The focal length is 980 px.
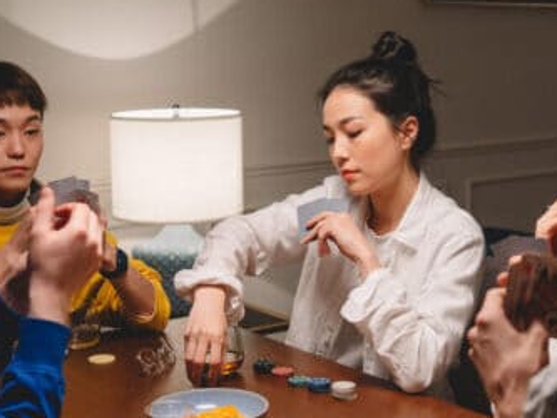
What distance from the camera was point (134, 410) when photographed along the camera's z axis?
1.66 metres

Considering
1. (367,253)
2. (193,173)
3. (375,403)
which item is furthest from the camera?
(193,173)

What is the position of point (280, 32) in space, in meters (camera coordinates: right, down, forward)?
(0.01, -0.60, 3.36)

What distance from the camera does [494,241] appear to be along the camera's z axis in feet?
8.53

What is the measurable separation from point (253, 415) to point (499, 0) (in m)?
2.79

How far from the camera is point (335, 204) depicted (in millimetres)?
2185

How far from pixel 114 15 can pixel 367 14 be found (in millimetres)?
1007

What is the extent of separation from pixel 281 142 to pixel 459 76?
2.92ft

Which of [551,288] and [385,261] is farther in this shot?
[385,261]

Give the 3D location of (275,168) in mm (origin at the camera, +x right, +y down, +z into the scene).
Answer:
(-11, -142, 3402)

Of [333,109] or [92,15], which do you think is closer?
[333,109]

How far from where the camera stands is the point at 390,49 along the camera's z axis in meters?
2.33

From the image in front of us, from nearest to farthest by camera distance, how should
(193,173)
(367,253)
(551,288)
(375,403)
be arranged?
(551,288)
(375,403)
(367,253)
(193,173)

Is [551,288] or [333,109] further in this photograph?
[333,109]

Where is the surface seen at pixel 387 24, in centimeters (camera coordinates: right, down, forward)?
(40, -69, 363)

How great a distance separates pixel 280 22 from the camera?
335cm

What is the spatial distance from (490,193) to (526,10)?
0.77 meters

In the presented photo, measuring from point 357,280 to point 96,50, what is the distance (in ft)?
4.00

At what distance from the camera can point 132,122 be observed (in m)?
2.54

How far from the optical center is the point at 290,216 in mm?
2420

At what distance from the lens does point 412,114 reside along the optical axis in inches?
88.9

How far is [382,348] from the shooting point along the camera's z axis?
1831mm

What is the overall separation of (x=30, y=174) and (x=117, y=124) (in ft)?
1.29
